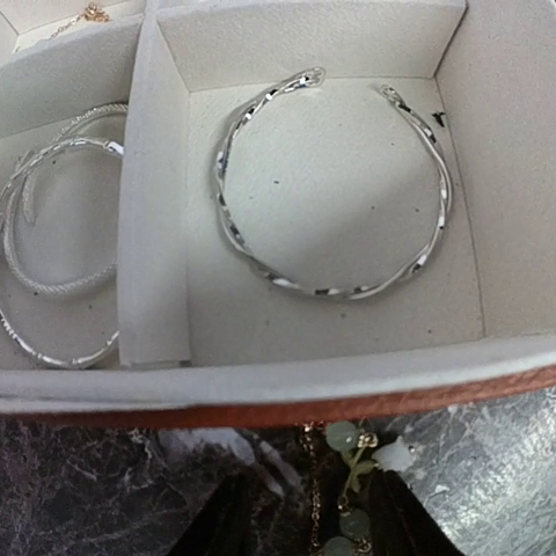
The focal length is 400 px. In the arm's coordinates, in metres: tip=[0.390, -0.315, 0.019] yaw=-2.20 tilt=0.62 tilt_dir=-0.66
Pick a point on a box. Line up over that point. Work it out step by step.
Box: pixel (539, 278)
Spot straight below the gripper: (310, 485)
Error right in the picture ≈ 0.046 m
Error up in the picture ≈ 0.049 m
Picture right, in the arm's axes = (cos(yaw), sin(yaw)) = (cos(-2.20), sin(-2.20)) = (-0.589, -0.808)
Picture up, in the arm's axes = (-sin(yaw), cos(yaw)) = (0.808, -0.589)
Move = error right × picture right + error up × picture up = 0.046 × (-0.589, -0.808) + 0.049 × (0.808, -0.589) = (0.012, -0.066) m
Goal = tip + move = (0.390, -0.315) + (0.012, -0.066) = (0.402, -0.381) m
Distance to move = √(0.012² + (-0.066)²) = 0.067 m
Lined up to begin with (within 0.02 m)? 0.067 ≥ 0.02, so no
